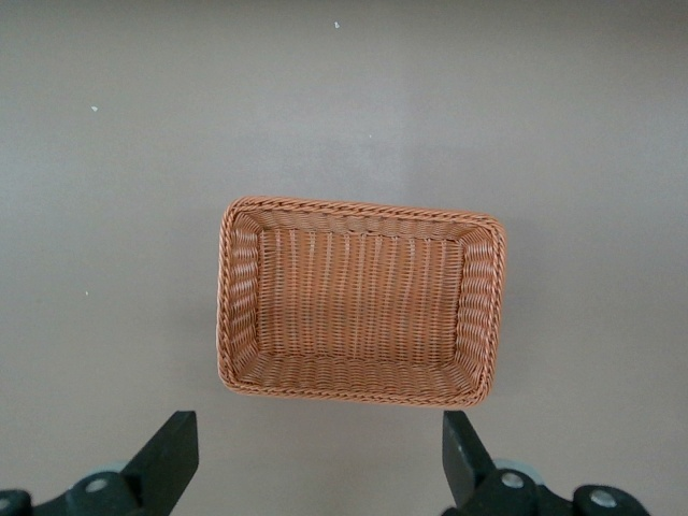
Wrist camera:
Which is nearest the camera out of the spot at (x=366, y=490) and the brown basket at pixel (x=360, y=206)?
The brown basket at pixel (x=360, y=206)

